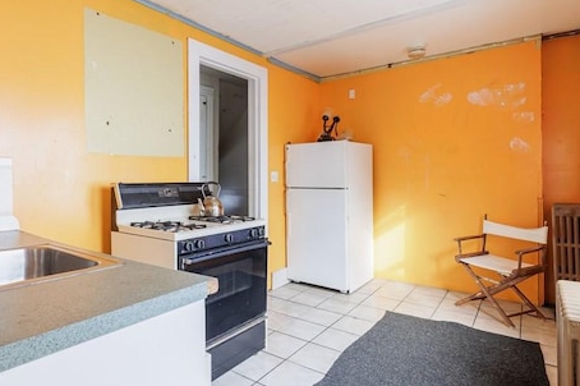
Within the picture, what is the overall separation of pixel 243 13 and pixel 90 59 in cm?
118

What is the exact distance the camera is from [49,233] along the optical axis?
1916 mm

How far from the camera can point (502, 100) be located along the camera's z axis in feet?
11.0

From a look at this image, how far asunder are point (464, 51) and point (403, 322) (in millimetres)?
2674

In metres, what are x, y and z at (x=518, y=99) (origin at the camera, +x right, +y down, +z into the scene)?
(2.11, -0.88, 3.30)

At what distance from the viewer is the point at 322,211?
369 cm

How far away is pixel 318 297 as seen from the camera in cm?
353

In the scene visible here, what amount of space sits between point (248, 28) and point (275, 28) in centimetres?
23

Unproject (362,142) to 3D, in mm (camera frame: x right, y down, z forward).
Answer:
(855, -616, 4173)

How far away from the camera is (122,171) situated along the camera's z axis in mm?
2284

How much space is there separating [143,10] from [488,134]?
325 cm

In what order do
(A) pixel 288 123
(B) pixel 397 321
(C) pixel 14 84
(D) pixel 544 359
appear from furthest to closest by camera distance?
(A) pixel 288 123 > (B) pixel 397 321 > (D) pixel 544 359 > (C) pixel 14 84

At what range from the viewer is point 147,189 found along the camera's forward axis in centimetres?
231

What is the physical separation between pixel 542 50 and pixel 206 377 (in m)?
3.89

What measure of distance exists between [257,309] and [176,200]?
97 cm

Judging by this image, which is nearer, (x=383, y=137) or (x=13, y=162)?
(x=13, y=162)

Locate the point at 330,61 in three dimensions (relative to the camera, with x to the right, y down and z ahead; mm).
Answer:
(438, -1468, 3813)

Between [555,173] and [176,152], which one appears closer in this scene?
[176,152]

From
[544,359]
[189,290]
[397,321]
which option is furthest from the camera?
[397,321]

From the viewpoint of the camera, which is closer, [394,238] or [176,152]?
[176,152]

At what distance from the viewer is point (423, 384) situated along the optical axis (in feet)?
6.95

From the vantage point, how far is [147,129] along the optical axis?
2.42 metres

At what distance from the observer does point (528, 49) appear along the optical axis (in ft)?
10.6
